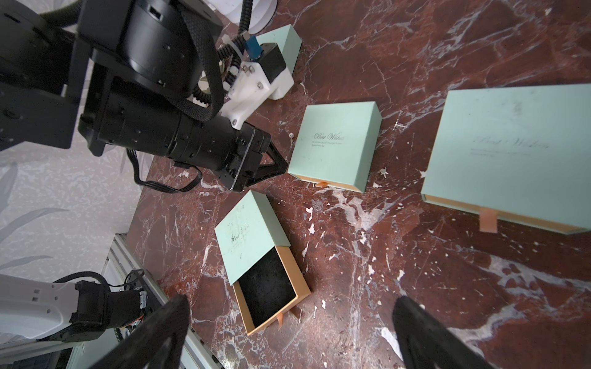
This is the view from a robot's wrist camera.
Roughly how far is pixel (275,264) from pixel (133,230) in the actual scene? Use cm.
53.7 cm
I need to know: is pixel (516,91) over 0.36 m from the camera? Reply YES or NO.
NO
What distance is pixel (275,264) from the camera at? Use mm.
268 mm
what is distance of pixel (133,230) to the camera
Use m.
0.594 m
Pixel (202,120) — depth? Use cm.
18.6 cm
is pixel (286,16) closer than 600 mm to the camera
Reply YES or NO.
YES
